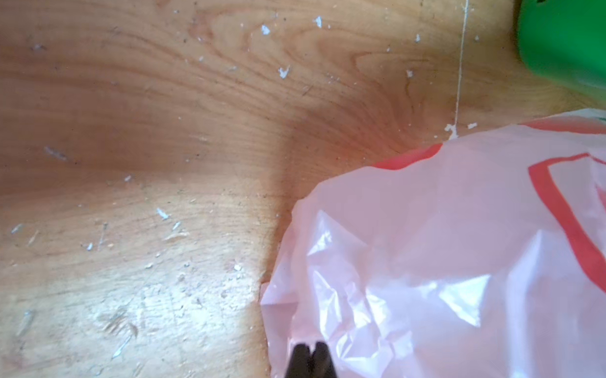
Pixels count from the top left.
> Check if the surface at (x=340, y=141) is closer to camera than the surface at (x=107, y=5).
No.
> distance from the surface at (x=340, y=141) to the surface at (x=166, y=149), in centimeters?
8.4 cm.
> Could you estimate how far the surface at (x=598, y=85) is from the camera, in centimeters?
19.4 cm.
